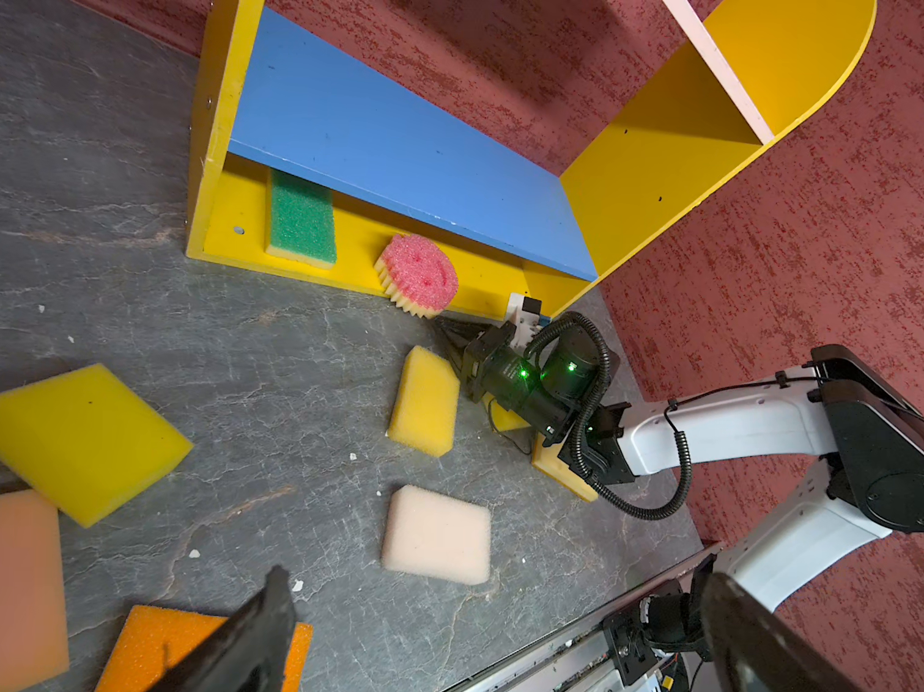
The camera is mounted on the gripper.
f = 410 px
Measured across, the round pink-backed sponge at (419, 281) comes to 10cm.
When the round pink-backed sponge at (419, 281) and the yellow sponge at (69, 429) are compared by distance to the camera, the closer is the yellow sponge.
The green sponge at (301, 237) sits 46cm from the camera.
